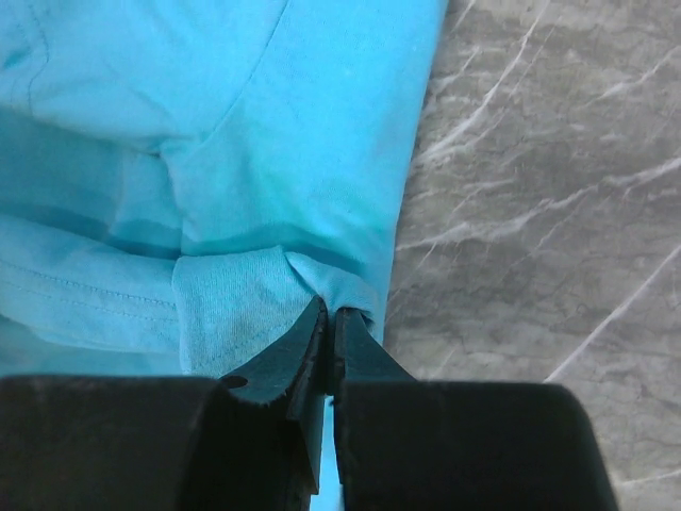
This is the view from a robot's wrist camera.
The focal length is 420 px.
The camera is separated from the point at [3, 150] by 171 mm.
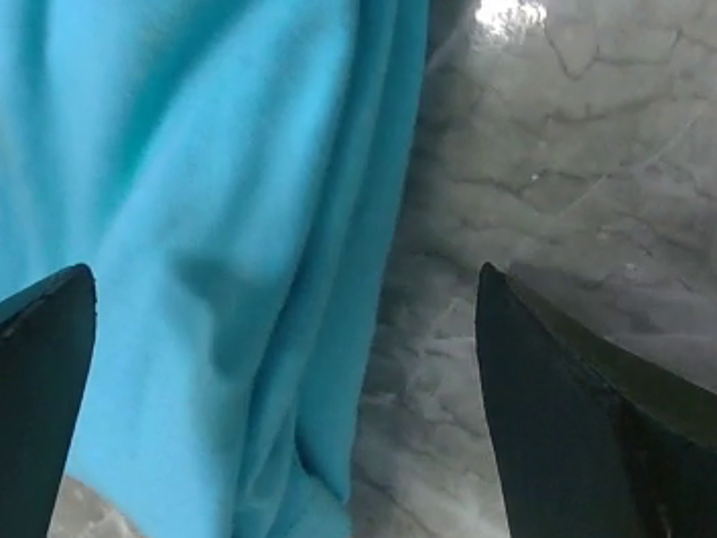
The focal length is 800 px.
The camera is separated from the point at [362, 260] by 154 mm.
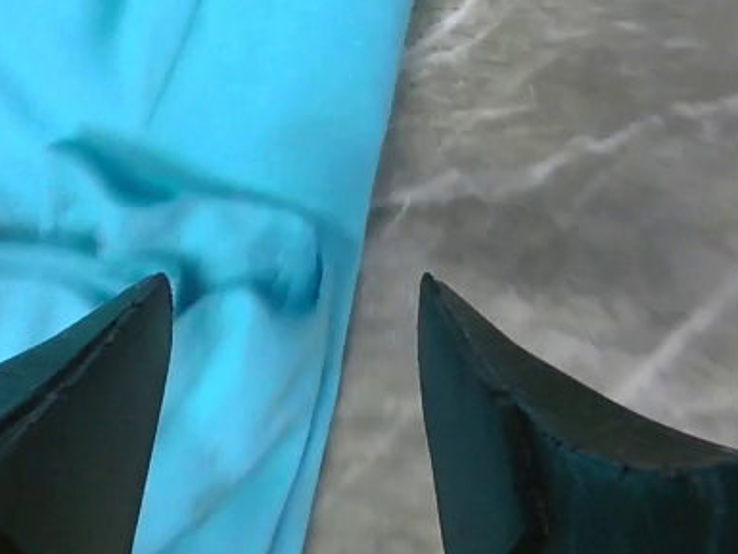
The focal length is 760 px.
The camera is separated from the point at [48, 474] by 84 mm.
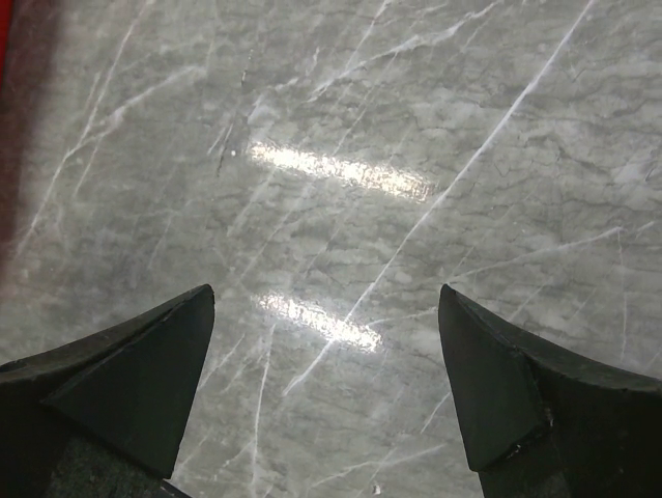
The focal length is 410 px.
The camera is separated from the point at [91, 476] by 80 mm.
